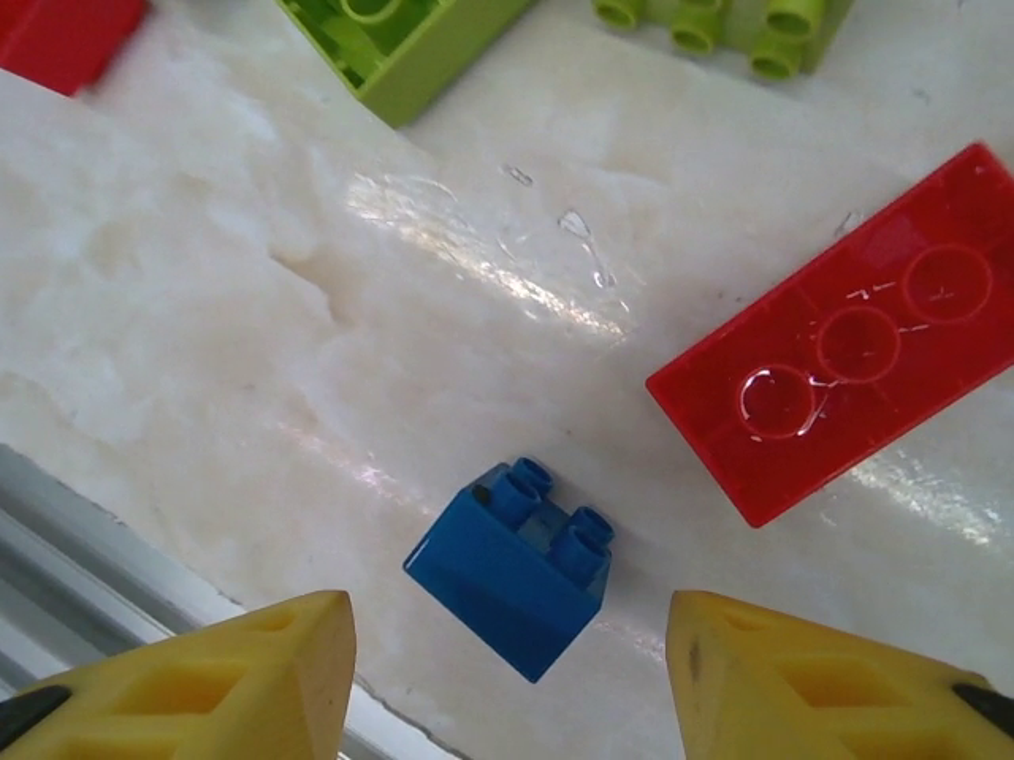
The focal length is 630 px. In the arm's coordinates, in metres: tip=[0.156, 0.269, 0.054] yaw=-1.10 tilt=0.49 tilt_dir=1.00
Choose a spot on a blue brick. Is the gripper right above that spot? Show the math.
Blue brick: pixel (518, 566)
Going straight down, the gripper lands at: (532, 588)
Gap right in the image ≈ -0.003 m
Gap up in the image ≈ 0.004 m
Image right, in the arm's axes = (cos(yaw), sin(yaw)) = (cos(-1.10), sin(-1.10)) = (0.454, -0.891)
Image up, in the arm's axes = (-sin(yaw), cos(yaw)) = (0.891, 0.454)
Move = gap right × image right + gap up × image up = -0.003 × (0.454, -0.891) + 0.004 × (0.891, 0.454) = (0.002, 0.004) m
Target = tip + move = (0.156, 0.269) + (0.002, 0.004) = (0.158, 0.273) m
Distance to move = √(0.002² + 0.004²) = 0.004 m
Lined up (within 0.02 m)? 0.004 < 0.02, so yes
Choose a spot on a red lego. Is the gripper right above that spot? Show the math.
Red lego: pixel (892, 325)
Going straight down, the gripper lands at: (532, 588)
Gap right in the image ≈ 0.058 m
Gap up in the image ≈ 0.045 m
Image right, in the arm's axes = (cos(yaw), sin(yaw)) = (cos(-1.10), sin(-1.10)) = (0.454, -0.891)
Image up, in the arm's axes = (-sin(yaw), cos(yaw)) = (0.891, 0.454)
Move = gap right × image right + gap up × image up = 0.058 × (0.454, -0.891) + 0.045 × (0.891, 0.454) = (0.066, -0.031) m
Target = tip + move = (0.156, 0.269) + (0.066, -0.031) = (0.222, 0.238) m
Distance to move = √(0.066² + (-0.031)²) = 0.073 m
Lined up (within 0.02 m)? 0.073 ≥ 0.02, so no
